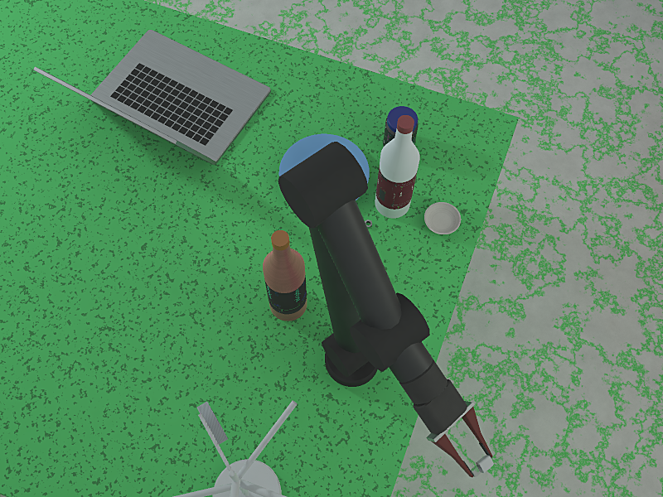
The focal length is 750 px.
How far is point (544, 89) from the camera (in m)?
2.615
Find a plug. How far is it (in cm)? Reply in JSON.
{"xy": [482, 465], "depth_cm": 114.2}
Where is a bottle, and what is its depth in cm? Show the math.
Position in the image: (285, 279)
Edges: (264, 277), (304, 274)
Apparent size = √((304 - 264)² + (277 - 274)²) = 40 px
Actual size ≈ 7.2 cm
Depth = focal length · actual size / apparent size = 750 · 7.2 / 40 = 135.0 cm
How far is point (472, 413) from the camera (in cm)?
114.0
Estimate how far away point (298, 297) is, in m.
1.413
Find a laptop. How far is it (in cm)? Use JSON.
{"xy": [179, 95], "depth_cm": 172.2}
